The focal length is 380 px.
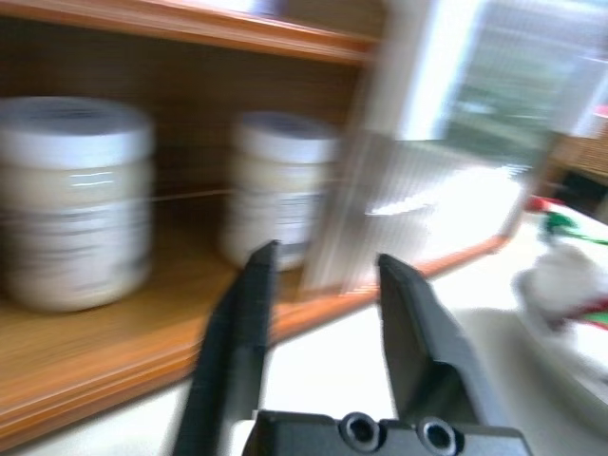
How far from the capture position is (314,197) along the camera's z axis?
21.0 cm

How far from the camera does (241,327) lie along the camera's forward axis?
6.9cm

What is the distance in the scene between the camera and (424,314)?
7.9 cm

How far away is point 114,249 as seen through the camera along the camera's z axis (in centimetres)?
18.8

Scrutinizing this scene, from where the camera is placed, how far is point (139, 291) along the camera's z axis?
8.34 inches

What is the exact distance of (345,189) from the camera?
0.191m

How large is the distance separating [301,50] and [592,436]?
25.9 cm

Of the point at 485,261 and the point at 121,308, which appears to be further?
the point at 485,261

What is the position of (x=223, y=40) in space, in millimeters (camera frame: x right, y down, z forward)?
(-29, -69, 136)

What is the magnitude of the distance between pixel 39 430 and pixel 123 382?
3.3 centimetres

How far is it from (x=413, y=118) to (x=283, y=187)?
77mm

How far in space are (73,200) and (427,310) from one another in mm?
156

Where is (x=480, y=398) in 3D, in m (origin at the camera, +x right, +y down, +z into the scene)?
(0.030, 0.029, 0.063)

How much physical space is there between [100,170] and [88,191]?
0.011 m

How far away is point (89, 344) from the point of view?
6.90 inches

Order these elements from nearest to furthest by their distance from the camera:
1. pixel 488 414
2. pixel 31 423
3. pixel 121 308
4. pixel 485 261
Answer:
pixel 488 414 < pixel 31 423 < pixel 121 308 < pixel 485 261

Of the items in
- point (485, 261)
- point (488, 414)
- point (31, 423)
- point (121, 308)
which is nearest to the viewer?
point (488, 414)

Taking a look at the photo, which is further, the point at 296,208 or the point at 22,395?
the point at 296,208

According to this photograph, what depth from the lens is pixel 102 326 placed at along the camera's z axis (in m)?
0.185

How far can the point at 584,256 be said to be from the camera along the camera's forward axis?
0.753ft

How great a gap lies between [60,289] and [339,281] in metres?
0.150

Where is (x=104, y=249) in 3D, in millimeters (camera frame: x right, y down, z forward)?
(-98, 10, 184)

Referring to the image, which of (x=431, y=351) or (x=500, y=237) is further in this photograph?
(x=500, y=237)
